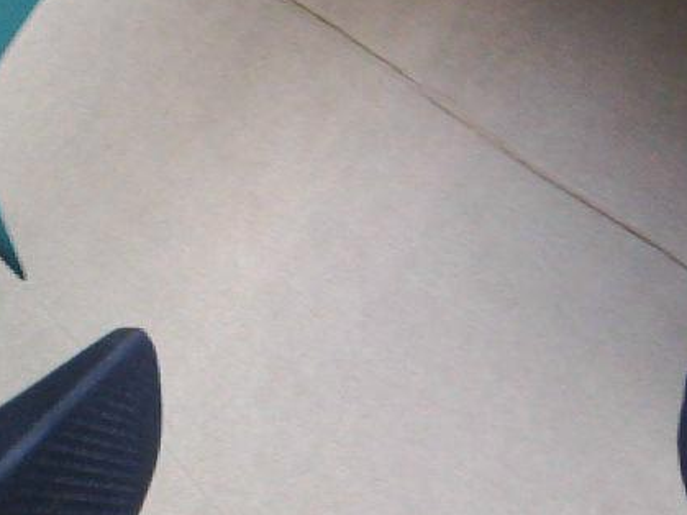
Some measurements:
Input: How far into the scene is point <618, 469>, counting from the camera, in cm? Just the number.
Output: 25.7
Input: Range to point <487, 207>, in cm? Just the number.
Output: 29.1
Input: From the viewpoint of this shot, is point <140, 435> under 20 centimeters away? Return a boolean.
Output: true
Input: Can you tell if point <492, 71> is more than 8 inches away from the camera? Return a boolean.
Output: true
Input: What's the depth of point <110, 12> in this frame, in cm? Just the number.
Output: 40.1
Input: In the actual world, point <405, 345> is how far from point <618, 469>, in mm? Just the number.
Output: 83
